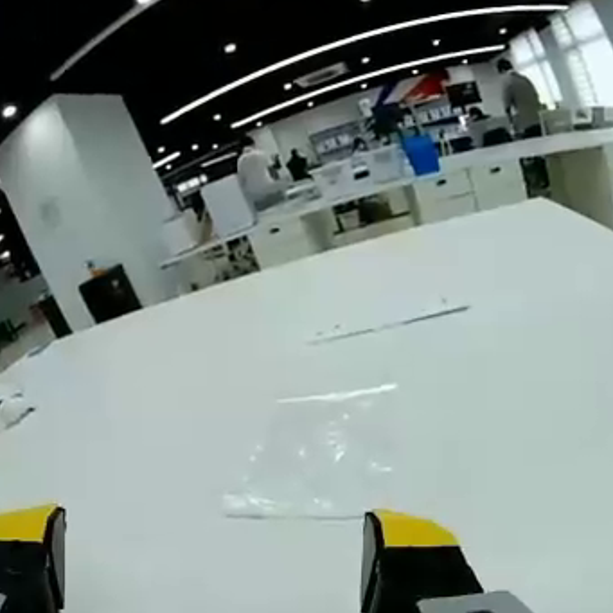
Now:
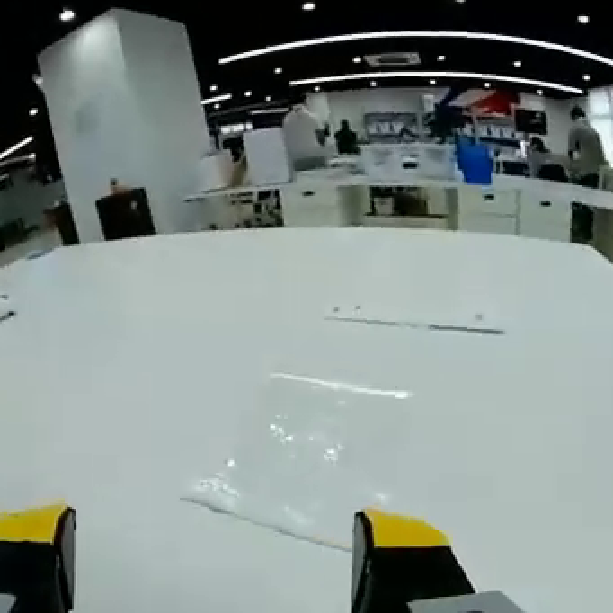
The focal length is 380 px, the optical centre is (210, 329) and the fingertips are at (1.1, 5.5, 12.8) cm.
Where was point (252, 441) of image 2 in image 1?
[267, 458]
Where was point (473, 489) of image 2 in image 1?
[470, 448]
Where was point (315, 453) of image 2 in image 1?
[326, 455]
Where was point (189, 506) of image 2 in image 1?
[230, 521]
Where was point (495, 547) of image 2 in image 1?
[504, 501]
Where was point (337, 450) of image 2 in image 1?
[345, 450]
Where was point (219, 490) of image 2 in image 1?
[256, 502]
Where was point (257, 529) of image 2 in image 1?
[295, 523]
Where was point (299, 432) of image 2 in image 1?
[308, 442]
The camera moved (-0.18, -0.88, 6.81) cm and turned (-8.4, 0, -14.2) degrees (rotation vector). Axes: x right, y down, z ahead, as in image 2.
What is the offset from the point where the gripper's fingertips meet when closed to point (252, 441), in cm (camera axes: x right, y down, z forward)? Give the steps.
Same point in image 1: (267, 458)
Lens distortion: too large to triangulate
Depth by eye ≈ 36.8 cm
Right of the camera ≈ 4.2 cm
Down from the camera ≈ 11.3 cm
Offset = (right, down, depth) − fingertips = (4.2, 11.3, 36.8) − (1.1, 5.5, 12.8) = (3.1, 5.8, 24.0) cm
Would the fingertips close on that exact spot? no
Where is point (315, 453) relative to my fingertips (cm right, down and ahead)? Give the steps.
Same point in image 1: (326, 455)
Lens distortion: too large to triangulate
Depth by eye ≈ 33.4 cm
Right of the camera ≈ 9.9 cm
Down from the camera ≈ 11.7 cm
Offset = (right, down, depth) − fingertips = (9.9, 11.7, 33.4) − (1.1, 5.5, 12.8) = (8.8, 6.2, 20.6) cm
Would the fingertips close on that exact spot? no
